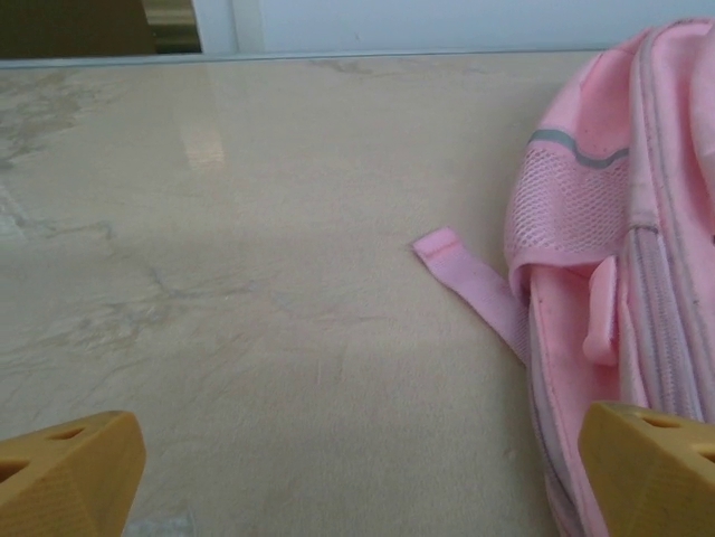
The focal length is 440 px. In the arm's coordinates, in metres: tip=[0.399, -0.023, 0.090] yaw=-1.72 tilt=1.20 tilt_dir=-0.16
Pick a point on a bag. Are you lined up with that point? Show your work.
Bag: pixel (604, 308)
Where the gripper would land if lowered vertically: (348, 514)
Offset right in the image ~ 0.091 m
Offset up in the image ~ 0.058 m
Image right, in the arm's axes = (cos(yaw), sin(yaw)) = (cos(-1.72), sin(-1.72)) = (-0.149, -0.989)
Image up, in the arm's axes = (-sin(yaw), cos(yaw)) = (0.989, -0.149)
Move = offset right * image right + offset up * image up = 0.091 * (-0.149, -0.989) + 0.058 * (0.989, -0.149) = (0.044, -0.099) m
Target = tip + move = (0.399, -0.023) + (0.044, -0.099) = (0.443, -0.122) m
Distance to move = sqrt(0.044**2 + (-0.099)**2) = 0.108 m
Lined up (within 0.02 m)? 0.108 >= 0.02, so no
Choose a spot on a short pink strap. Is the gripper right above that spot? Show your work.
Short pink strap: pixel (440, 251)
Where the gripper would land if lowered vertically: (348, 514)
Offset right in the image ~ 0.047 m
Offset up in the image ~ 0.124 m
Image right, in the arm's axes = (cos(yaw), sin(yaw)) = (cos(-1.72), sin(-1.72)) = (-0.149, -0.989)
Image up, in the arm's axes = (-sin(yaw), cos(yaw)) = (0.989, -0.149)
Move = offset right * image right + offset up * image up = 0.047 * (-0.149, -0.989) + 0.124 * (0.989, -0.149) = (0.116, -0.065) m
Target = tip + move = (0.399, -0.023) + (0.116, -0.065) = (0.515, -0.088) m
Distance to move = sqrt(0.116**2 + (-0.065)**2) = 0.133 m
Lined up (within 0.02 m)? 0.133 >= 0.02, so no
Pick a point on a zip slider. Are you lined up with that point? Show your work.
Zip slider: pixel (599, 344)
Where the gripper would land if lowered vertically: (348, 514)
Offset right in the image ~ 0.087 m
Offset up in the image ~ 0.045 m
Image right, in the arm's axes = (cos(yaw), sin(yaw)) = (cos(-1.72), sin(-1.72)) = (-0.149, -0.989)
Image up, in the arm's axes = (-sin(yaw), cos(yaw)) = (0.989, -0.149)
Move = offset right * image right + offset up * image up = 0.087 * (-0.149, -0.989) + 0.045 * (0.989, -0.149) = (0.032, -0.093) m
Target = tip + move = (0.399, -0.023) + (0.032, -0.093) = (0.431, -0.116) m
Distance to move = sqrt(0.032**2 + (-0.093)**2) = 0.098 m
Lined up (within 0.02 m)? 0.098 >= 0.02, so no
